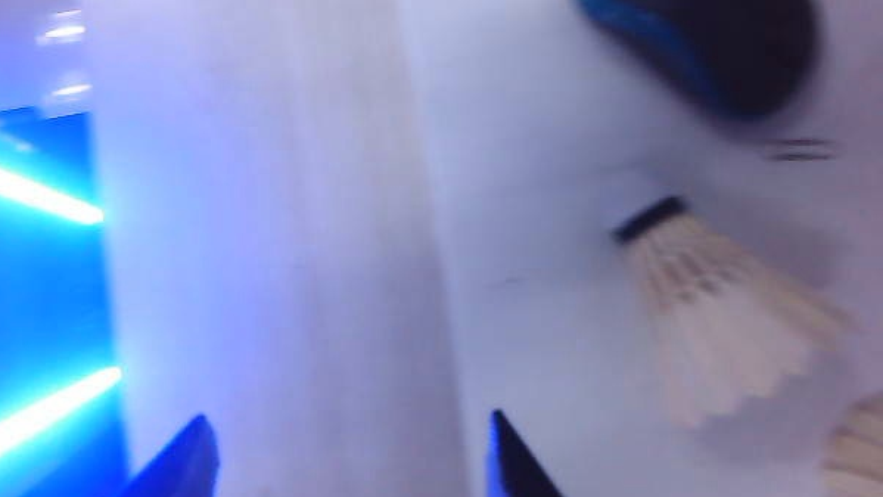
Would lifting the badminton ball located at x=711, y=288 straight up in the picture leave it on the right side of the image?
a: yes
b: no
a
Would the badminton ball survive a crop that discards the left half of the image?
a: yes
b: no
a
